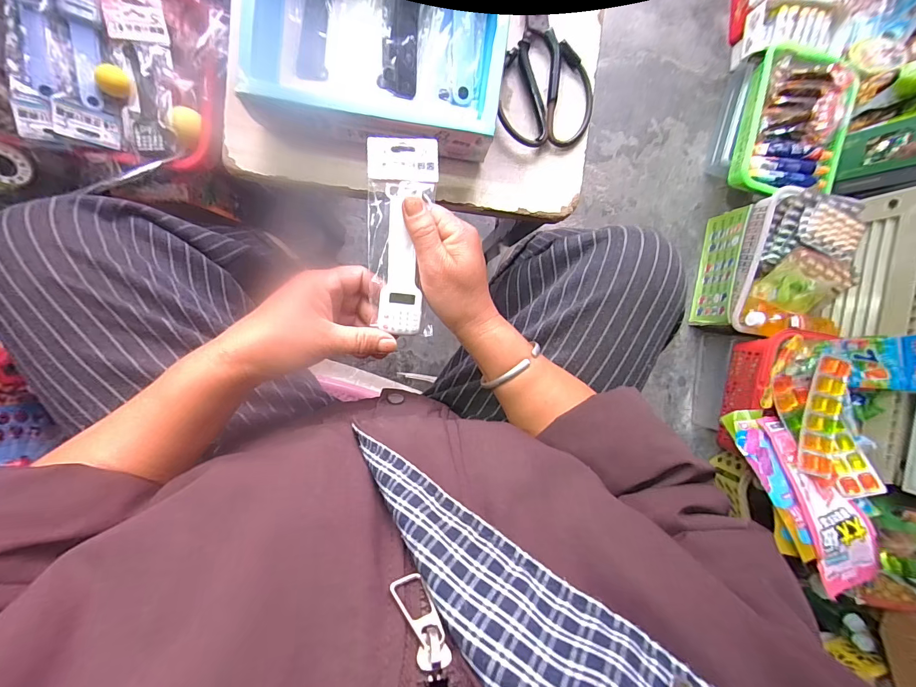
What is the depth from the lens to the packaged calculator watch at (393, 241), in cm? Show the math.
Opposite edges: (402, 138), (402, 335)
True size across the view ≈ 15.8 cm
Size in pixels = 335 − 138 = 197 px
Focal length ≈ 390 px
Distance = focal length × true size / size in pixels = 390 × 15.8 / 197 = 31.3 cm
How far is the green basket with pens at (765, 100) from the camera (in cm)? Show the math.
Opposite edges: (806, 46), (768, 195)
True size across the view ≈ 29.9 cm
Size in pixels = √((806 − 768)² + (195 − 46)²) = 154 px
Distance = focal length × true size / size in pixels = 390 × 29.9 / 154 = 75.7 cm
